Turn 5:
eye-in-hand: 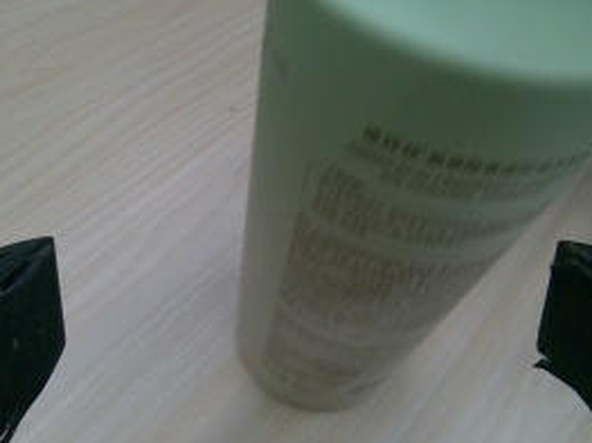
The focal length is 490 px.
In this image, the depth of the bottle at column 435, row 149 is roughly 93 millimetres.
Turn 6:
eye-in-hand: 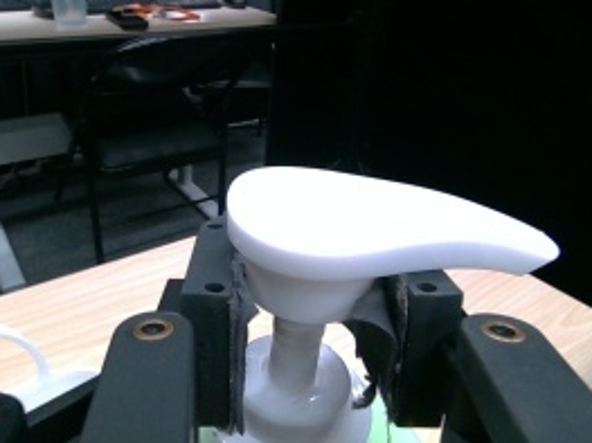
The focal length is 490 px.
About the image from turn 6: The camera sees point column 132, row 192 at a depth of 1904 millimetres.
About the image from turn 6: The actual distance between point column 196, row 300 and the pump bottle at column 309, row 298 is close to 20 millimetres.
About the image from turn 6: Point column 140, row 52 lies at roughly 1066 millimetres from the camera.
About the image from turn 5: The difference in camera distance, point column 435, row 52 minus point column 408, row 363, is -157 millimetres.
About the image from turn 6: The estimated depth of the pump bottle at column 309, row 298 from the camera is 87 millimetres.
